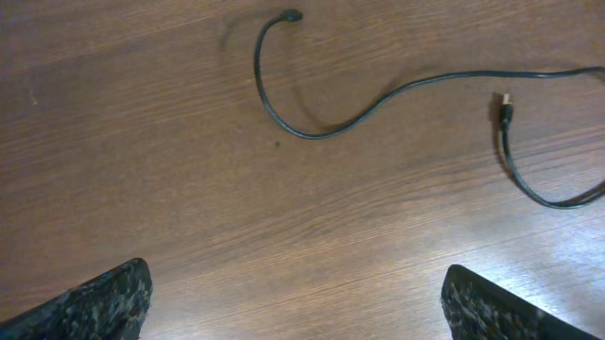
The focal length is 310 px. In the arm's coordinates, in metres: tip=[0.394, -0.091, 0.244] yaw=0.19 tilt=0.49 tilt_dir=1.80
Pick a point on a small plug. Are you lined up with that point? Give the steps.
Small plug: pixel (290, 15)
Going straight down, the gripper lands at: (306, 207)
Gap right in the picture ≈ -0.019 m
Gap up in the picture ≈ 0.219 m
Picture right, in the arm's axes = (cos(yaw), sin(yaw)) = (cos(0.19), sin(0.19)) = (0.982, 0.189)
Picture up, in the arm's axes = (-sin(yaw), cos(yaw)) = (-0.189, 0.982)
Move = gap right × picture right + gap up × picture up = -0.019 × (0.982, 0.189) + 0.219 × (-0.189, 0.982) = (-0.060, 0.211) m
Goal = tip + move = (0.394, -0.091) + (-0.060, 0.211) = (0.334, 0.120) m
Length of the move = √((-0.060)² + 0.211²) = 0.219 m
Lined up (within 0.02 m)? 0.219 ≥ 0.02, so no
